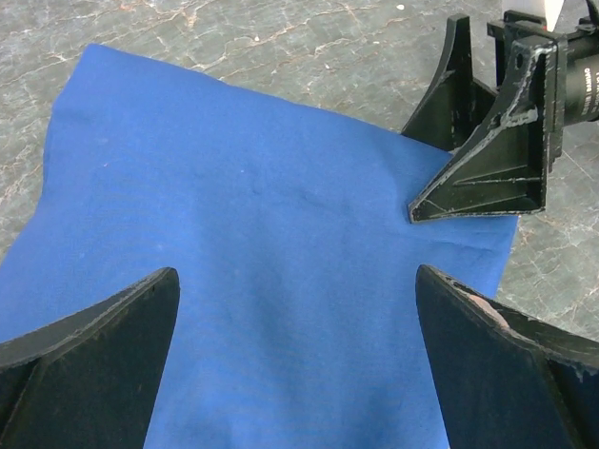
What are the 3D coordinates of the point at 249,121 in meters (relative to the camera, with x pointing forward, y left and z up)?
(0.298, 0.037, 0.075)

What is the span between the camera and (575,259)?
1.149ft

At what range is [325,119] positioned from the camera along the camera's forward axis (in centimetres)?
30.1

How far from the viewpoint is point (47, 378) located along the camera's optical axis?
0.233ft

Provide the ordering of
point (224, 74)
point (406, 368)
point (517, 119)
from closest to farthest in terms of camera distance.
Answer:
point (517, 119) → point (406, 368) → point (224, 74)

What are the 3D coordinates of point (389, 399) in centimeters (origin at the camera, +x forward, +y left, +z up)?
(25.0, -5.5, -10.7)

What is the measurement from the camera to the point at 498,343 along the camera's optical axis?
0.086 meters

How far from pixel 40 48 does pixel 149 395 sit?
441 millimetres

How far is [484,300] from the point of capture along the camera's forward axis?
0.352 ft

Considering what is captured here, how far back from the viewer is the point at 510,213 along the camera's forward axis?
0.849ft

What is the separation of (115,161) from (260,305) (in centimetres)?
14.7

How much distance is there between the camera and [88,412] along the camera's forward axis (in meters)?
0.085

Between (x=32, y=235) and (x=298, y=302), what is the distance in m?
0.190

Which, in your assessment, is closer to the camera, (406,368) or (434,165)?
(406,368)

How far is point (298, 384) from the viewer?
0.257 m

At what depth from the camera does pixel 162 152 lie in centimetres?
29.5

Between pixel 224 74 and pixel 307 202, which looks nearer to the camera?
pixel 307 202

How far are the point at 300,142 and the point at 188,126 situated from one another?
8.3 cm

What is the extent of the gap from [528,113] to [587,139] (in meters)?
0.218

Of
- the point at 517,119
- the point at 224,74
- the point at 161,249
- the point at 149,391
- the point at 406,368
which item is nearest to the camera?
the point at 149,391

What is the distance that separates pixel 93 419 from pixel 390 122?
1.179 ft

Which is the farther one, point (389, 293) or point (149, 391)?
point (389, 293)

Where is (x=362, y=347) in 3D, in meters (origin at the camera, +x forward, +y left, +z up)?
(0.261, -0.040, -0.078)
